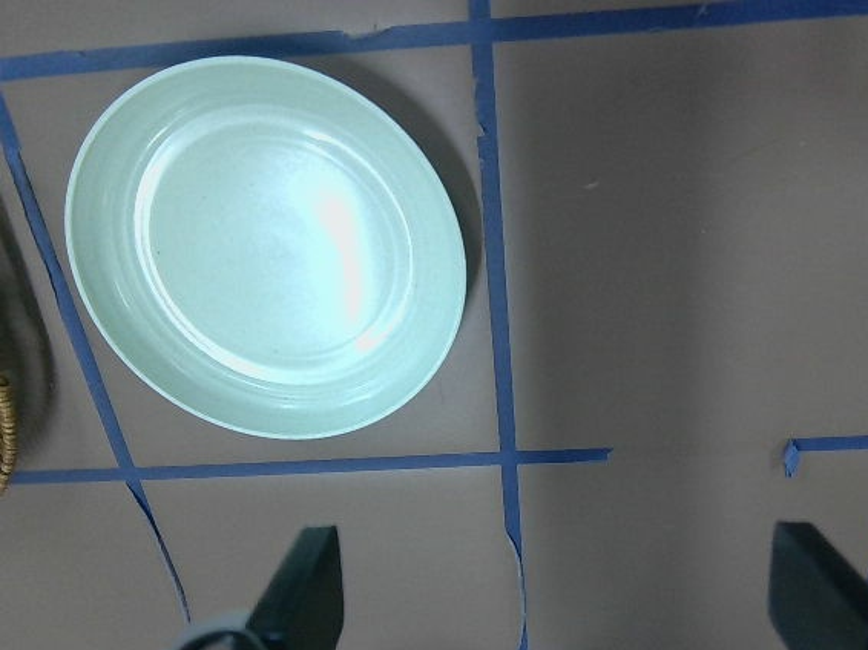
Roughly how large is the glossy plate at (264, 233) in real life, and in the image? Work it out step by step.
Actual size ≈ 19.3 cm
Opposite edges: (117, 100), (412, 394)
Size in the image = √((412 - 117)² + (394 - 100)²) = 416 px
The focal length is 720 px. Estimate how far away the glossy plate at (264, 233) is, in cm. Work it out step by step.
Distance from the camera = focal length × actual size / size in the image = 720 × 19.3 / 416 = 33.4 cm
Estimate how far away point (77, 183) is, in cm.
33.6
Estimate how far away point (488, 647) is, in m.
0.511
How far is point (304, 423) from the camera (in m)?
0.397
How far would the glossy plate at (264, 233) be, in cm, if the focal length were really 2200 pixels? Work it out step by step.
Distance from the camera = focal length × actual size / size in the image = 2200 × 19.3 / 416 = 102.1 cm
